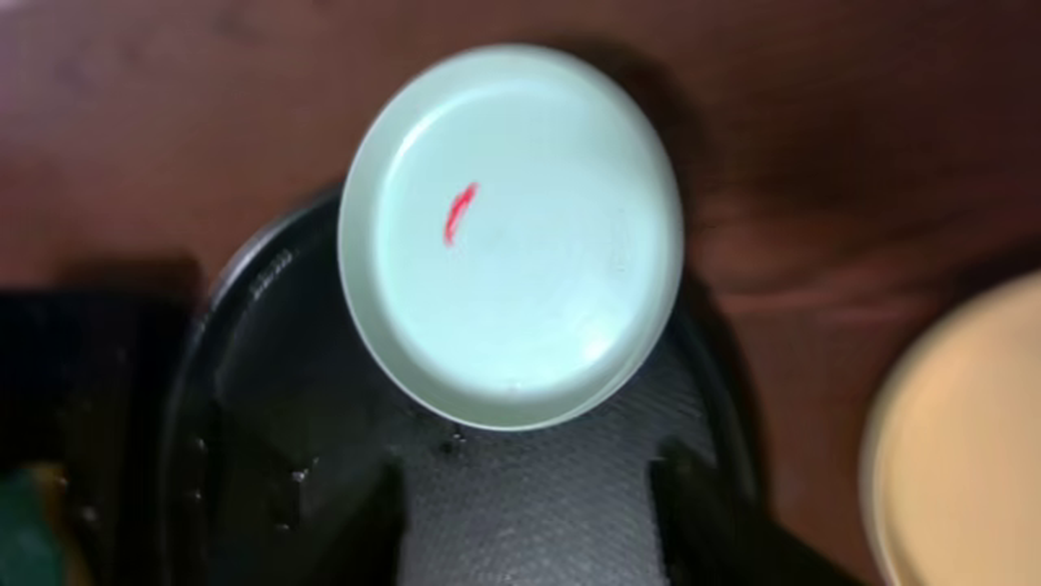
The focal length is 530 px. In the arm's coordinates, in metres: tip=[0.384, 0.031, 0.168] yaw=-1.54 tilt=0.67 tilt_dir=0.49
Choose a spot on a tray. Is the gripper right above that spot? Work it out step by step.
Tray: pixel (327, 487)
Going straight down, the gripper lands at: (635, 417)
Offset right in the picture ≈ -0.179 m
Offset up in the picture ≈ -0.045 m
Picture right, in the arm's axes = (cos(yaw), sin(yaw)) = (cos(-1.54), sin(-1.54)) = (0.031, -1.000)
Picture up, in the arm's axes = (-sin(yaw), cos(yaw)) = (1.000, 0.031)
Move = offset right × picture right + offset up × picture up = -0.179 × (0.031, -1.000) + (-0.045) × (1.000, 0.031) = (-0.051, 0.178) m
New position = tip + move = (0.384, 0.031) + (-0.051, 0.178) = (0.333, 0.209) m
Length of the move = √((-0.051)² + 0.178²) = 0.185 m
Lined up (within 0.02 m)? 0.185 ≥ 0.02, so no
